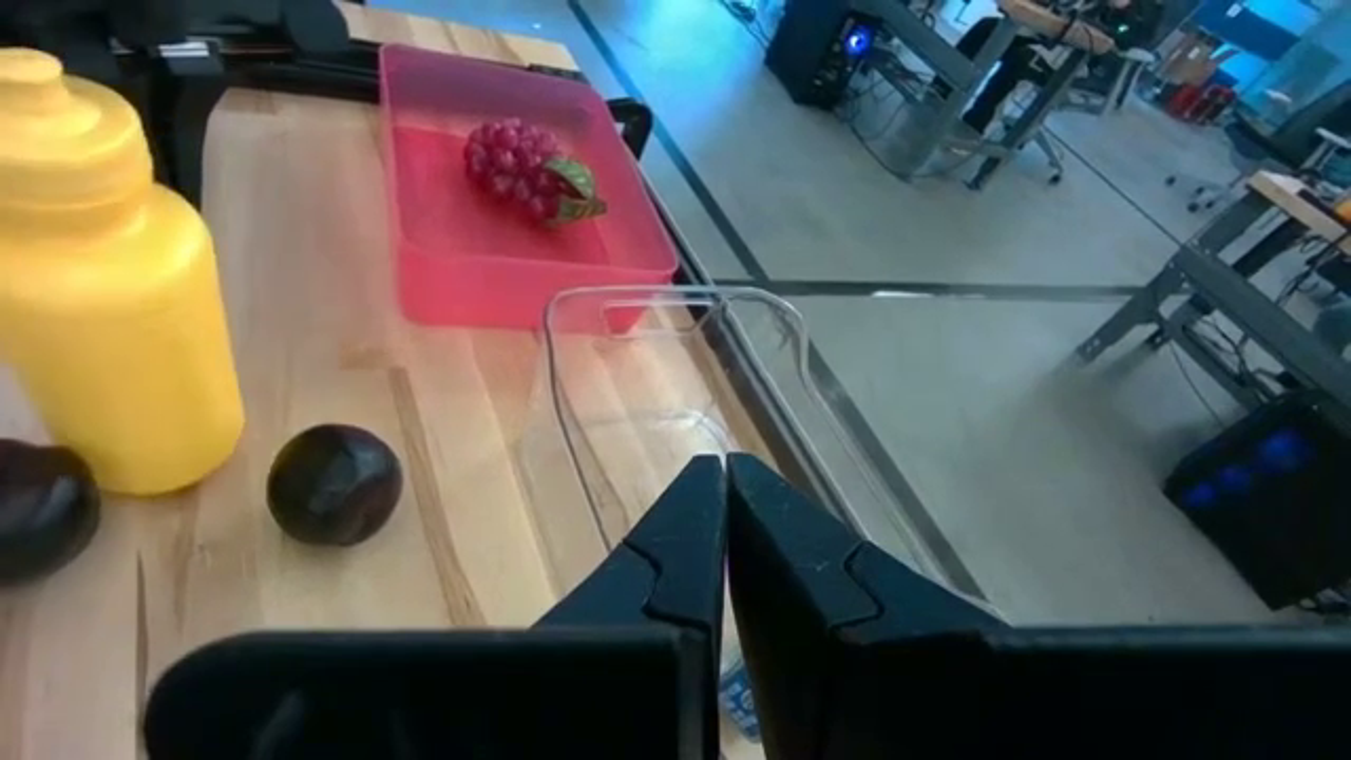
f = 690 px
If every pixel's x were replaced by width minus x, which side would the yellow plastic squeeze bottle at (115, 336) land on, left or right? right
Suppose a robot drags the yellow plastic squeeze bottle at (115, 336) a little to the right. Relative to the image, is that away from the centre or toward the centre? toward the centre
